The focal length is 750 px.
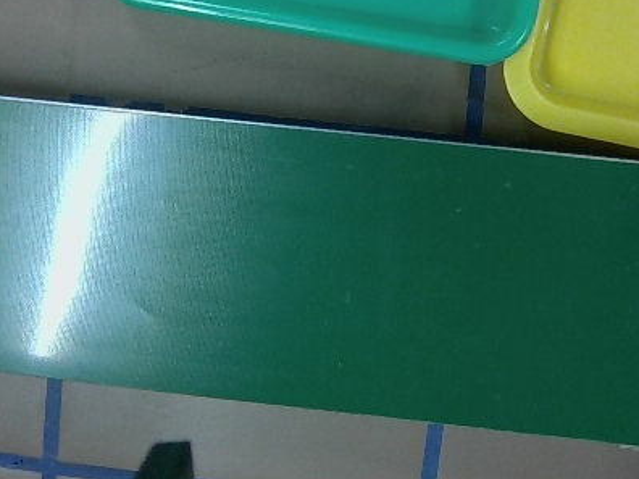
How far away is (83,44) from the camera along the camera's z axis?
46.1cm

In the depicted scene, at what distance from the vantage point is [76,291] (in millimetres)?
415

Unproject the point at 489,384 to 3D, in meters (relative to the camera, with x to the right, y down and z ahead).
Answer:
(0.089, 0.076, 0.397)

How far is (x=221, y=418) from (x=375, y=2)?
27.7cm

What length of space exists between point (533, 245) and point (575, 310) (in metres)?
0.040

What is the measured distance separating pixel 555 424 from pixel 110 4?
1.157ft

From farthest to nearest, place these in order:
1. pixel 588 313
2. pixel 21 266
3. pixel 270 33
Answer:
pixel 270 33 > pixel 21 266 > pixel 588 313

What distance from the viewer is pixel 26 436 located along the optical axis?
1.674 feet

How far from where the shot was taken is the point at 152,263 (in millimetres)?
408

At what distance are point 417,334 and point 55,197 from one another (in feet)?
0.674

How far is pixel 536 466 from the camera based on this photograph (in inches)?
18.69

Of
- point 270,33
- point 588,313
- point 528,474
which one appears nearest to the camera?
point 588,313

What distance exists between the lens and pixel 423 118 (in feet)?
1.460

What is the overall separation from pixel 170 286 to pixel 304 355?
0.080m

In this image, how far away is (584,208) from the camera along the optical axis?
14.85 inches

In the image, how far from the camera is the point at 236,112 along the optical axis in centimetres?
45.7

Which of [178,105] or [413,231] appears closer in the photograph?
[413,231]

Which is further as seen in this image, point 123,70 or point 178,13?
point 123,70

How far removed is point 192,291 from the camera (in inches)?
16.04

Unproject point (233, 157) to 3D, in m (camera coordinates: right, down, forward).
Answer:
(-0.045, -0.043, 0.393)

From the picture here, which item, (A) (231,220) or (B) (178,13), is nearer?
(A) (231,220)

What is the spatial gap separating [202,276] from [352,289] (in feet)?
0.263

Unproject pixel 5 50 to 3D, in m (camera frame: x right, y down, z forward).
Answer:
(-0.193, -0.117, 0.467)
